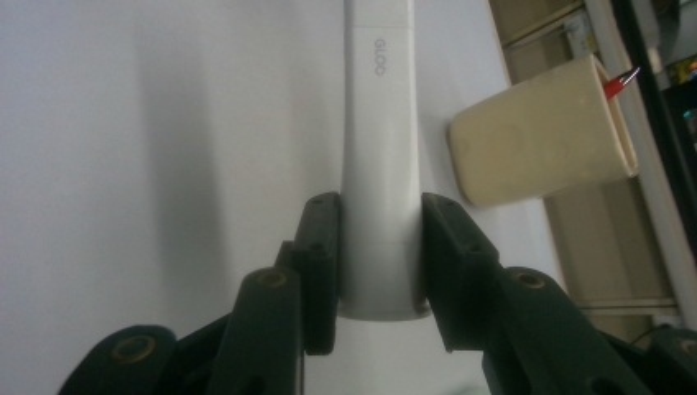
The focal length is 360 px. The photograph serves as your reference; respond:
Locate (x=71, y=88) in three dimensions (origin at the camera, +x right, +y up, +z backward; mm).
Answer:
(-91, 36, -117)

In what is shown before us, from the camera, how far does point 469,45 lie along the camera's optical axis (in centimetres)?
40.2

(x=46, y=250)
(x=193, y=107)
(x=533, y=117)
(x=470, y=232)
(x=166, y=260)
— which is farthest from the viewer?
(x=533, y=117)

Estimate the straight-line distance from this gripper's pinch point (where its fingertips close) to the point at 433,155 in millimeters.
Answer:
183

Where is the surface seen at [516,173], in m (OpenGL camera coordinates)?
(0.122, 0.017, -0.258)

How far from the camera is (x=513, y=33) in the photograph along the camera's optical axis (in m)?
1.554

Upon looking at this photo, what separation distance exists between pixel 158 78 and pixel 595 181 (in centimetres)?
26.3

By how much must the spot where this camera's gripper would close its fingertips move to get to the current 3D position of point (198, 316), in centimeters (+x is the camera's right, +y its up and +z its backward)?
(-6.3, -3.6, -1.6)

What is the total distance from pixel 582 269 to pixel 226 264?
1.705 meters

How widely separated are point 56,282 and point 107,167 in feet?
0.126

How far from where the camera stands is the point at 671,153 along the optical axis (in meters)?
0.985

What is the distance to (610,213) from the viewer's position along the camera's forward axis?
1347 mm

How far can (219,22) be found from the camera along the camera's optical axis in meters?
0.165

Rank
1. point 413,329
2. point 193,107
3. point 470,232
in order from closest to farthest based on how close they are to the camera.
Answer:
point 470,232
point 193,107
point 413,329

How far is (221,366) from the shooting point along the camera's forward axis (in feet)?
0.137

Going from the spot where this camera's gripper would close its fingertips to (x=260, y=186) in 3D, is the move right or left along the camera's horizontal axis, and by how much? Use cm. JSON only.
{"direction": "left", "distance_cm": 4.8}

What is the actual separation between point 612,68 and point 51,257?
1.380 m

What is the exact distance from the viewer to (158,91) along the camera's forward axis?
137 millimetres

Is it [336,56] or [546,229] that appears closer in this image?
[336,56]

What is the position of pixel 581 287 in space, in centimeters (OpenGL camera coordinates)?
(97.7, -37.6, -148.6)

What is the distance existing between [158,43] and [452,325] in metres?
0.148

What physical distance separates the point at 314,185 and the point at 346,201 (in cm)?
10.2

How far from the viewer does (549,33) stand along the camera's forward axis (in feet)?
4.406

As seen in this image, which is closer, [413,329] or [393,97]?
[393,97]

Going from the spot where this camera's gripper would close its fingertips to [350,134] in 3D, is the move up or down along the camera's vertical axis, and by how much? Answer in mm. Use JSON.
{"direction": "up", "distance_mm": 22}

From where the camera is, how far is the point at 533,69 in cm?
150.0

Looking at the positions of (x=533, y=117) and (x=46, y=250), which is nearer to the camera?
(x=46, y=250)
